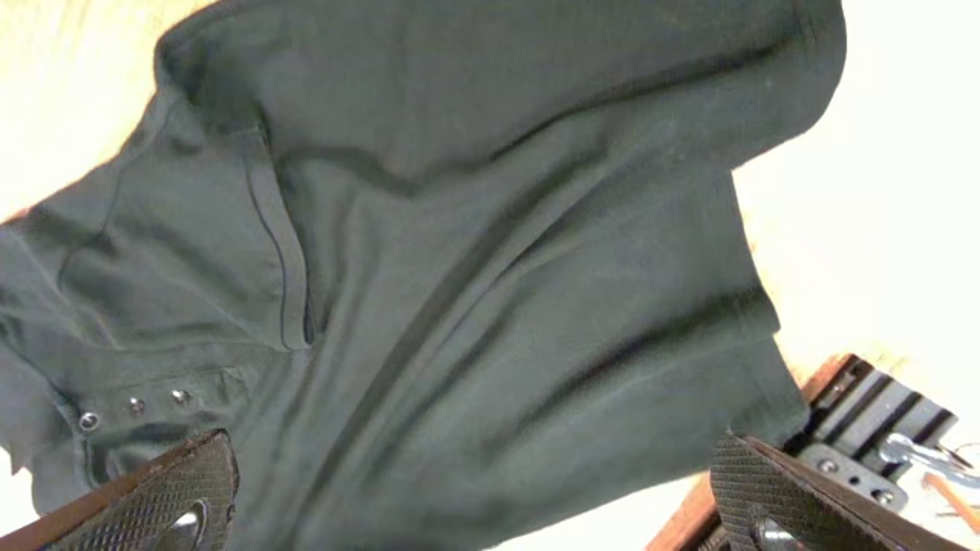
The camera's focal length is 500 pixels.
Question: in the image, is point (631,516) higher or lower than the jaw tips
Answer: Lower.

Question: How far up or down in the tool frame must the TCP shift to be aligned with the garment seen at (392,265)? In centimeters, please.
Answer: 5 centimeters down.

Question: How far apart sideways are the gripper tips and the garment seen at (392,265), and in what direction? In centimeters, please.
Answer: 6 centimeters to the left.

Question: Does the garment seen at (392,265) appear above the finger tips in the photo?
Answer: Yes.

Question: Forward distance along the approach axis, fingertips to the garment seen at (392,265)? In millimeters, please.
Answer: 212 millimeters.

